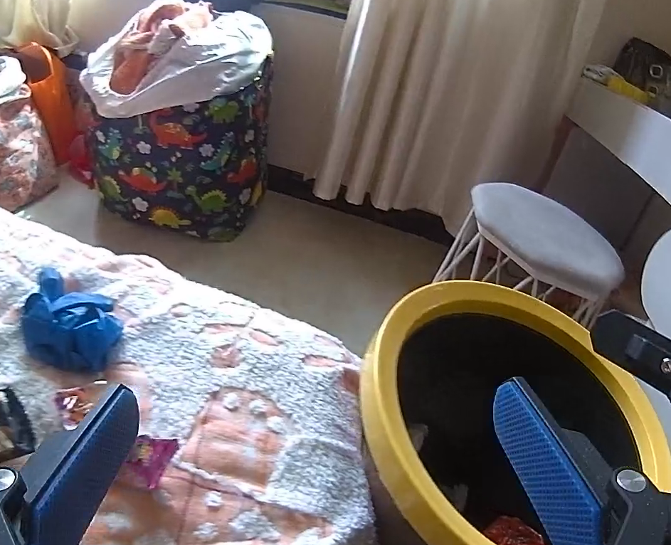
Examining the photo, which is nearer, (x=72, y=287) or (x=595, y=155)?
(x=72, y=287)

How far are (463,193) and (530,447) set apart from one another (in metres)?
1.28

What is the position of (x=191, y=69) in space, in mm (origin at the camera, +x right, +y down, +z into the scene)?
(-317, -454, 865)

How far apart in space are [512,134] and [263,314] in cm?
106.2

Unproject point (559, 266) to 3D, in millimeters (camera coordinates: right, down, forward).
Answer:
(374, -10, 663)

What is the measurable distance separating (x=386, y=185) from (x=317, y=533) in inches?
45.90

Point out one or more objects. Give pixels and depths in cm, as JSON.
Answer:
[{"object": "yellow-rimmed black bin", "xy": [372, 387], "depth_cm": 24.1}, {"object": "crumpled blue glove", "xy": [66, 326], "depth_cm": 21.8}, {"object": "white stool", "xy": [546, 245], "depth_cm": 70.5}, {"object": "peach-and-white blanket", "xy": [240, 529], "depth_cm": 18.6}, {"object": "dinosaur-print laundry bag", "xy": [187, 152], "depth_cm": 98.8}]

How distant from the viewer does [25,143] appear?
103.0cm

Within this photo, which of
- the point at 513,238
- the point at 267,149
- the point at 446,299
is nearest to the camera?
the point at 446,299

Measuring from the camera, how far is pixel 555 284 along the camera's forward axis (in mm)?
671

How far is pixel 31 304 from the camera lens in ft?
0.74

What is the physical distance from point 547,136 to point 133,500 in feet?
4.35

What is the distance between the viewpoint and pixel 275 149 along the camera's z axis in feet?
4.52

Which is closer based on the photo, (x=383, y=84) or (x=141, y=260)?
(x=141, y=260)

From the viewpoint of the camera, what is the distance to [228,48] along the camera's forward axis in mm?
900

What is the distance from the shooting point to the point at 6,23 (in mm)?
1041

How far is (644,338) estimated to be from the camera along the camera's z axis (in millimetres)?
131

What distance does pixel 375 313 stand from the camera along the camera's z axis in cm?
114.1
